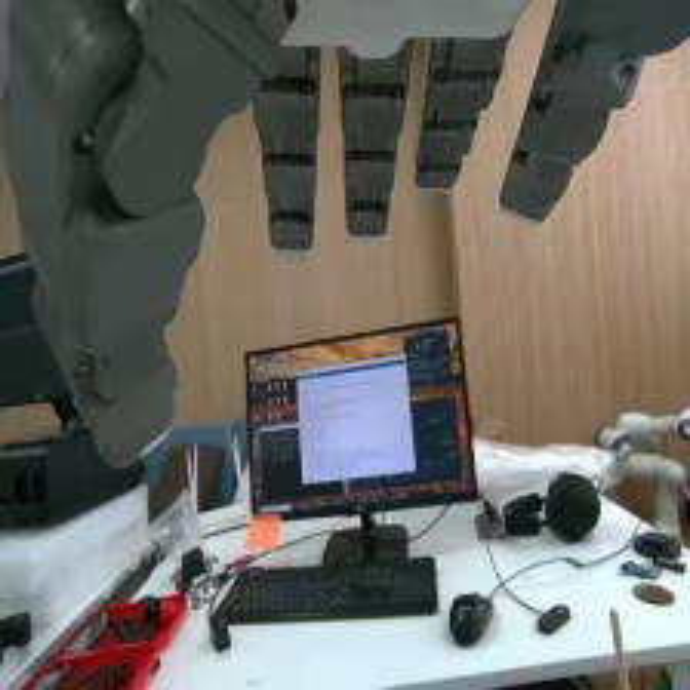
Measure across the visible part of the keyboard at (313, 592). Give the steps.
True span: about 42.1 cm
Edges: (225, 598), (434, 585)
Span in pixels = sqrt((434 - 225)^2 + (598 - 585)^2) = 209 px
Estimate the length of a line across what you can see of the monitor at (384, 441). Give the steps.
True span: about 51.5 cm
Edges: (252, 454), (469, 434)
Span in pixels = sqrt((469 - 252)^2 + (454 - 434)^2) = 218 px
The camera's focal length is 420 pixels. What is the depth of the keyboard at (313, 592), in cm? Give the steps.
Distance = focal length * true span / span in pixels = 420 * 42.1 / 209 = 84.6 cm
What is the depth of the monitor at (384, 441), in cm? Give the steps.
Distance = focal length * true span / span in pixels = 420 * 51.5 / 218 = 99.2 cm
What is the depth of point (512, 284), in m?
2.379
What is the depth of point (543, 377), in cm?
238.7
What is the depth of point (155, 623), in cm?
81.3
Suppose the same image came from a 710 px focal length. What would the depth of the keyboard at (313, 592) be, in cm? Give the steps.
Distance = focal length * true span / span in pixels = 710 * 42.1 / 209 = 143.0 cm
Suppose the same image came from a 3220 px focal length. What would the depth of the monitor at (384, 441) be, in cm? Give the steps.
Distance = focal length * true span / span in pixels = 3220 * 51.5 / 218 = 760.7 cm
